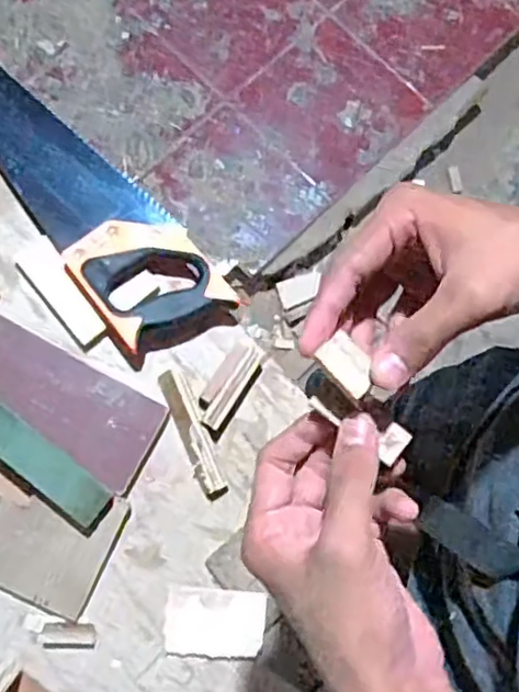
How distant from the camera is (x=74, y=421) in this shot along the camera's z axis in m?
0.666

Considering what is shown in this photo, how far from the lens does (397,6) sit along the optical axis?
141.9cm

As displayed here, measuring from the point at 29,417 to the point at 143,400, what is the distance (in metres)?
0.106

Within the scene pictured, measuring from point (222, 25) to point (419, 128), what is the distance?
0.465 meters

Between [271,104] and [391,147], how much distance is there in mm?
258

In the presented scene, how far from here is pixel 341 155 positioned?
53.86 inches

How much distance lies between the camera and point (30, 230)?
70.3 cm

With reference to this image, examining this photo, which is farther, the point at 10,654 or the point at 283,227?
the point at 283,227

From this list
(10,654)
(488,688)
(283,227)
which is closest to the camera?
(488,688)

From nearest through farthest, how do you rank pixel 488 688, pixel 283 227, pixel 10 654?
pixel 488 688, pixel 10 654, pixel 283 227

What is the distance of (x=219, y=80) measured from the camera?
4.500ft

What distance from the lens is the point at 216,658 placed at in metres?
0.662

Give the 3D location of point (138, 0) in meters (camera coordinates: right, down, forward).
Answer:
(-0.257, -0.733, 1.406)

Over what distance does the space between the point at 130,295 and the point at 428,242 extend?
0.453 meters

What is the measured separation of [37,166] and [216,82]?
0.773 m

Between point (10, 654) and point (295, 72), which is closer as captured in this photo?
point (10, 654)

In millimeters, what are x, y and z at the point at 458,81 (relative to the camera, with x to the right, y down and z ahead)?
(425, -566, 1438)

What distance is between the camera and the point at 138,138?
136.6cm

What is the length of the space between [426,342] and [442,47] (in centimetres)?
128.1

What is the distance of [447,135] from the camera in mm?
1457

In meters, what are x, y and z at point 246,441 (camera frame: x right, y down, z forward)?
(-0.013, 0.092, 0.695)

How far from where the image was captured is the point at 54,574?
65.7cm

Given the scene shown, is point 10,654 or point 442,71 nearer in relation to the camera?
point 10,654
